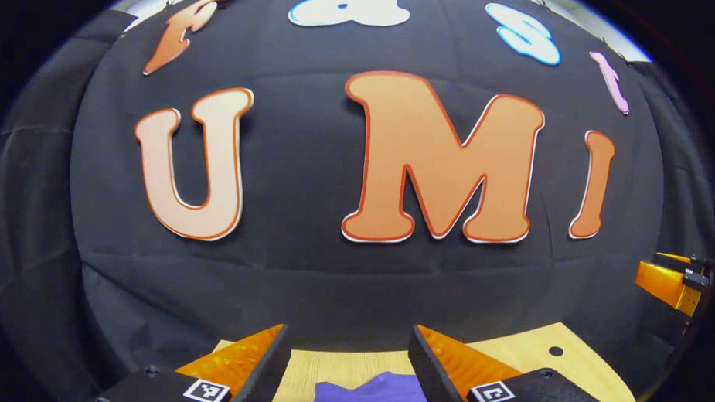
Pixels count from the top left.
Where along the depth axis is the spot at [174, 161], counting from the camera?
approximately 37.0 cm

Where along the depth axis is the spot at [453, 126], counting from the camera?
approximately 37.3 cm

Where along the depth axis is the spot at [179, 129], counting from the camera?
approximately 36.0 cm

Where along the depth axis is the spot at [400, 316], counting from the camera?
approximately 46.9 cm

Where along the depth axis is the spot at [360, 124], counting from the camera?
approximately 37.6 cm

Where along the depth axis is the spot at [375, 310], counting from the camera?
approximately 45.8 cm

